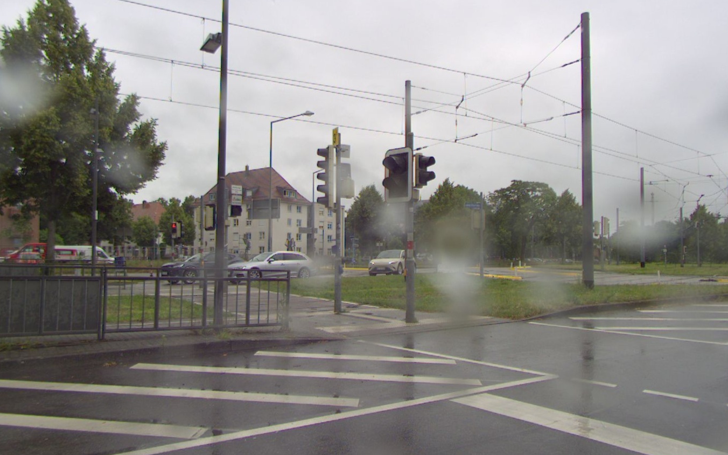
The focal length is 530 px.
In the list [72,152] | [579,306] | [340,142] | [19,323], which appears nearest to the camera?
[19,323]

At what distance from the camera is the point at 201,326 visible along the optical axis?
766 centimetres

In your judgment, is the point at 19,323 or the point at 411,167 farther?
the point at 411,167

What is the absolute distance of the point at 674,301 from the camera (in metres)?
13.8

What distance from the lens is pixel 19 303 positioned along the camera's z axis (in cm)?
624

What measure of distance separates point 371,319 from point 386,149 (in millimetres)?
3085

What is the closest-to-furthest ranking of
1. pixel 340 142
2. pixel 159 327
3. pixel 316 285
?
pixel 159 327, pixel 340 142, pixel 316 285

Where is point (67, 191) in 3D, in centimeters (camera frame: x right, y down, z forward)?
(-1627, -189, 2785)

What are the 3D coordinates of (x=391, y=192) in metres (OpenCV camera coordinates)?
(0.51, -0.63, 10.11)

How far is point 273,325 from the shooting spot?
332 inches

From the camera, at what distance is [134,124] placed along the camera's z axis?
1162 inches

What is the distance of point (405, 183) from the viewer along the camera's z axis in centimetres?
992

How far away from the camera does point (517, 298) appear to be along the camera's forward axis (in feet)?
40.4

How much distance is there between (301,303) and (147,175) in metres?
21.8

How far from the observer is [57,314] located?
6.50m

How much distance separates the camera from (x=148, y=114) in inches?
1168

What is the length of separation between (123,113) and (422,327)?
24712 mm

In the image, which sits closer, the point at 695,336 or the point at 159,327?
the point at 159,327

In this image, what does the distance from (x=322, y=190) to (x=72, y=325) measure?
258 inches

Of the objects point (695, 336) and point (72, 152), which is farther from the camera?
point (72, 152)

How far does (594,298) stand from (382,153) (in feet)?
19.6

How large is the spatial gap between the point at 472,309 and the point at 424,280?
1052 centimetres

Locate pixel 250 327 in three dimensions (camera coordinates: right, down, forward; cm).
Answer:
(-180, 152, 828)
